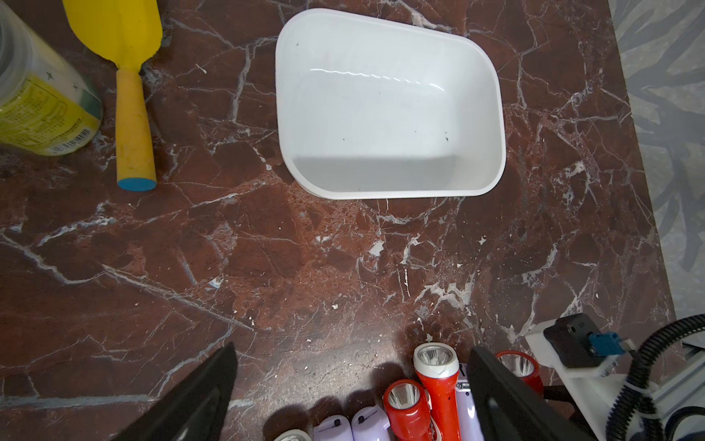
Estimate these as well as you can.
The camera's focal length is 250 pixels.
Which way, right or left in the camera's view, would the yellow shovel move if kicked on the side turned away from the lilac flashlight near (370, 421)?
right

To slide the yellow shovel toward the centre of the photo, which side of it should I push, left or right?
left

If pixel rows were numbered from the bottom of the photo upward, which of the red flashlight near (407, 409) or the yellow shovel would sit on a lower-numbered row?
the red flashlight

